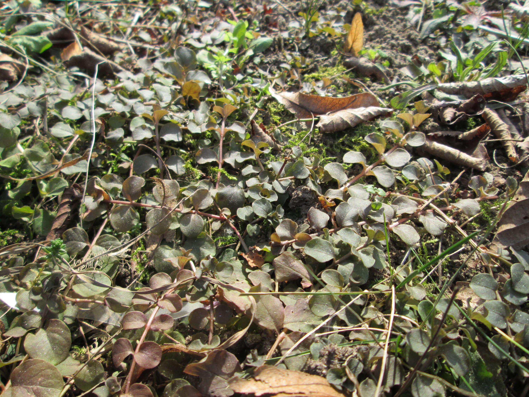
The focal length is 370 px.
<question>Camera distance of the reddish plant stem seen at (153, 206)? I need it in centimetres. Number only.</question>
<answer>23.0</answer>
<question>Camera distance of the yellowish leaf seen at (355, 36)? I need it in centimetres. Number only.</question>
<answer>31.9</answer>
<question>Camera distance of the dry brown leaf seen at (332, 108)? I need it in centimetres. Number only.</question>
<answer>27.9</answer>
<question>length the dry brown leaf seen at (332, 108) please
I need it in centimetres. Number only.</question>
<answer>9.0</answer>
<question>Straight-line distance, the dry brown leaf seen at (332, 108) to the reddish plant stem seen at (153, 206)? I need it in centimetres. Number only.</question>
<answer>15.1</answer>
